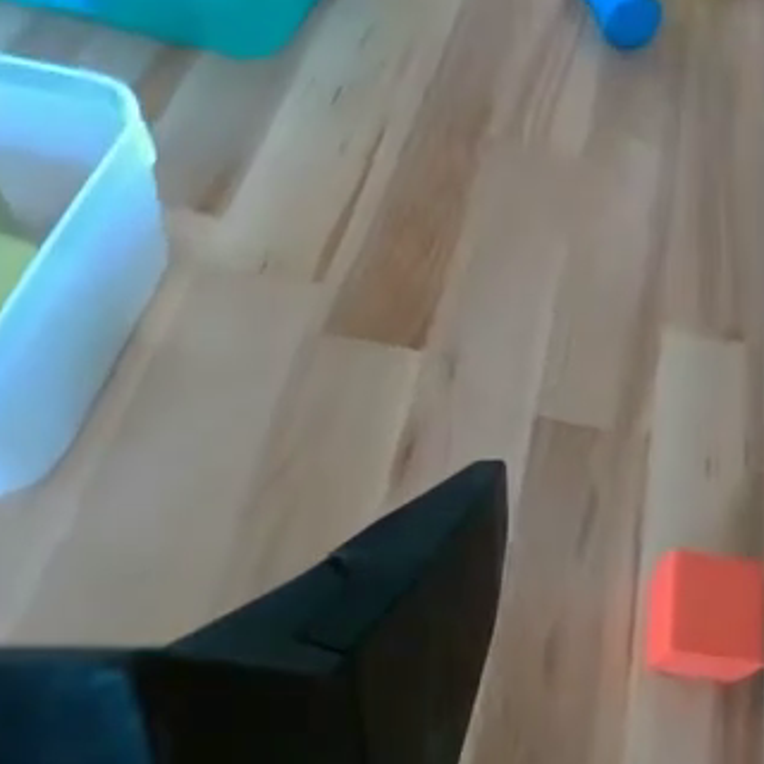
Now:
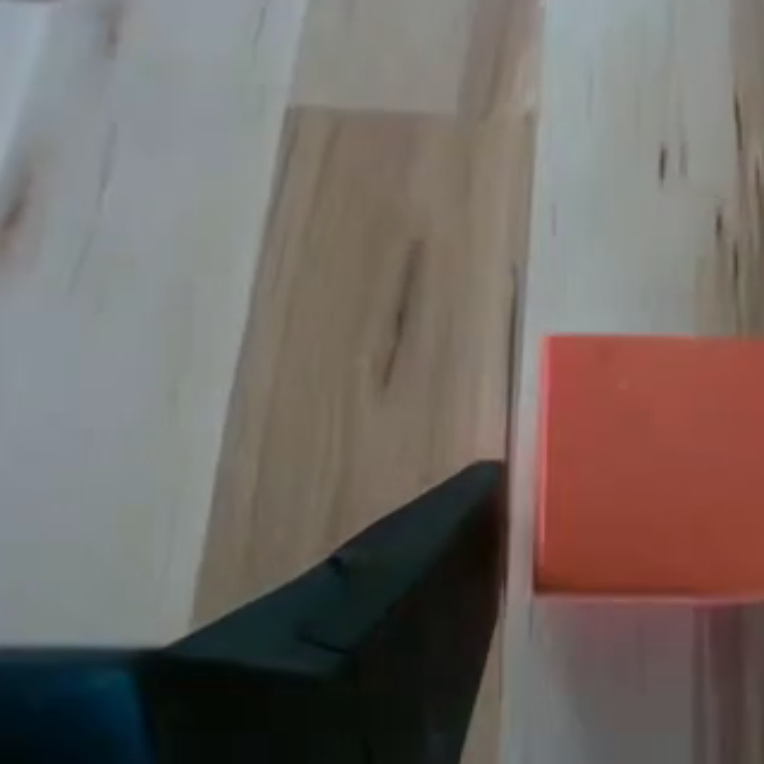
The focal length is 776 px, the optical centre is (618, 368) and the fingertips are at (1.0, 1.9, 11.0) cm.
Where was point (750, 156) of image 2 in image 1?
[750, 468]
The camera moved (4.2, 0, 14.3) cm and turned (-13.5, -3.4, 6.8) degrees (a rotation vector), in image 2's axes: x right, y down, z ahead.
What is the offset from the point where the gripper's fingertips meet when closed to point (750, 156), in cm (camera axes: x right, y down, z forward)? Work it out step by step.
Match in image 1: (750, 468)
Lens distortion: small
Without the rotation = (750, 468) rotated by (13.5, 3.4, -6.8) degrees = (798, 265)
Shift in y = 265 - 156 = 109 px
Pixels from centre = 265 - 368 = -103 px
Depth = (focal length × move down - pixels from centre × move ahead) / shift = (776 × 0 - (-103) × 14.3) / 109 = (0 - (-1472.9)) / 109 = 1472.9 / 109 = 13.5 cm
Right of the camera = (x - centre x) × depth / focal length = (750 - 618) × 13.5 / 776 = 2.3 cm
Down from the camera = (y - centre y) × depth / focal length = (156 - 368) × 13.5 / 776 = -3.7 cm
Offset = (right, down, depth) - fingertips = (2.3, -3.7, 13.5) - (1.0, 1.9, 11.0) = (1.3, -5.6, 2.5) cm
Between the fingers? no
